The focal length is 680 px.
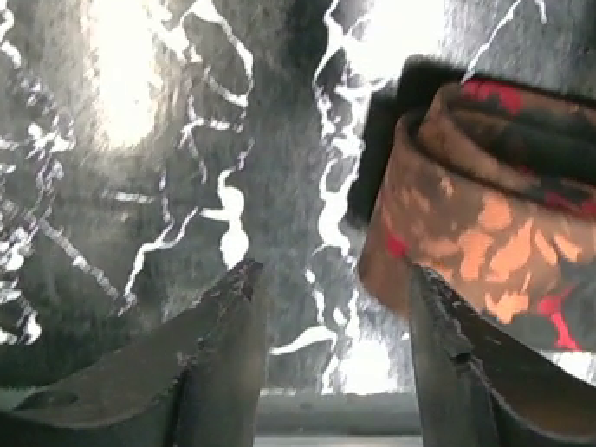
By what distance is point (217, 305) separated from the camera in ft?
0.368

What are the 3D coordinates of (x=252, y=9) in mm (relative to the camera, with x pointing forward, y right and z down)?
(191, -13, -61)

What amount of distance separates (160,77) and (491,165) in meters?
0.099

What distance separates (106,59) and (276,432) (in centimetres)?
16.0

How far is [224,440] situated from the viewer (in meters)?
0.096

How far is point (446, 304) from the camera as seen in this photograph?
0.371ft

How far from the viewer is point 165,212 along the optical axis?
222 mm

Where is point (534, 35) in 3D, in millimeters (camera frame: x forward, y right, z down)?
(196, 71, -57)

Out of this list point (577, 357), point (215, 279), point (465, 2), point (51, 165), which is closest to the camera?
point (465, 2)

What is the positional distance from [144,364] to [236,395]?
0.067 feet

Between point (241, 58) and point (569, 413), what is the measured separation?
6.04 inches

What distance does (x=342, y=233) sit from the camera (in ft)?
0.745

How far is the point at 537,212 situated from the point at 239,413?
3.75 inches

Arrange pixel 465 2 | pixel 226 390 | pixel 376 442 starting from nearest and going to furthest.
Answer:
pixel 226 390 → pixel 465 2 → pixel 376 442

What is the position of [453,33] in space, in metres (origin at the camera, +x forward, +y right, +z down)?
(0.195, 0.046, -0.056)

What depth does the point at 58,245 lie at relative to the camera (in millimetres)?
227

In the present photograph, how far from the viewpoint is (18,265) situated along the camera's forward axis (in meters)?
0.230

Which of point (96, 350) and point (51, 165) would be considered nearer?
point (51, 165)

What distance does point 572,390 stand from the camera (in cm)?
7.8

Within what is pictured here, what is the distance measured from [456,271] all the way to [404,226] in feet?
0.062

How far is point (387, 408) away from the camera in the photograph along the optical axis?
0.884ft

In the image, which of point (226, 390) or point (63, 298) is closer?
point (226, 390)

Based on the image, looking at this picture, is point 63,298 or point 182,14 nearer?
point 182,14
